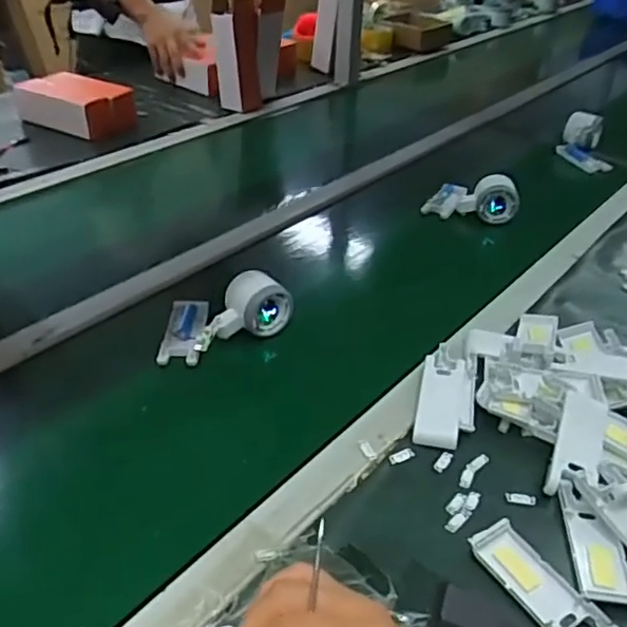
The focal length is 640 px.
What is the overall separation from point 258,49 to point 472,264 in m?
0.64

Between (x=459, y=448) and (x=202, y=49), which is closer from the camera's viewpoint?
(x=459, y=448)

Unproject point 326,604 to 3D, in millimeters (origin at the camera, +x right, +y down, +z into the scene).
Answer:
(6, 137, 303)

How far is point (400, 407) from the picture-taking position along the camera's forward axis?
0.59 metres

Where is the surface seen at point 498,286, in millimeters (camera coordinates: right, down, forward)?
(228, -33, 794)

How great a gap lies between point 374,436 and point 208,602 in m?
0.20

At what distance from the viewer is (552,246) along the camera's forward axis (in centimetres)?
86.1

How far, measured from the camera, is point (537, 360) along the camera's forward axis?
0.64 m

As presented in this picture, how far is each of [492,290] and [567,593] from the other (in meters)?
0.40

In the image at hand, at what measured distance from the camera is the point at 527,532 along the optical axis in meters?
0.50

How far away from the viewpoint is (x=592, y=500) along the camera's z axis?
20.24 inches

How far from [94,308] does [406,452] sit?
1.309 ft

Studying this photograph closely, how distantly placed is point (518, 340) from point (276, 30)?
0.85 metres

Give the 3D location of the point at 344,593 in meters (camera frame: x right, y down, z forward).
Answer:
(0.015, 0.135, 0.311)

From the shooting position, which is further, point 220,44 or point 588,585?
point 220,44

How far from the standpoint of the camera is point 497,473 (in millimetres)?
553

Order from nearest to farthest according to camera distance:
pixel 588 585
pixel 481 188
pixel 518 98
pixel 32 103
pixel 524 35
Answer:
pixel 588 585, pixel 481 188, pixel 32 103, pixel 518 98, pixel 524 35

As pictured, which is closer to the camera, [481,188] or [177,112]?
[481,188]

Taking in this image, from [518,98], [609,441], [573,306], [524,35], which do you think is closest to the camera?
[609,441]

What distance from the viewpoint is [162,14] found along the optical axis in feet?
4.42

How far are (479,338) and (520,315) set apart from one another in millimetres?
69

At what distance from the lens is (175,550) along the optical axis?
1.746 feet

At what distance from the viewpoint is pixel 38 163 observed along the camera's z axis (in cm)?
115.8
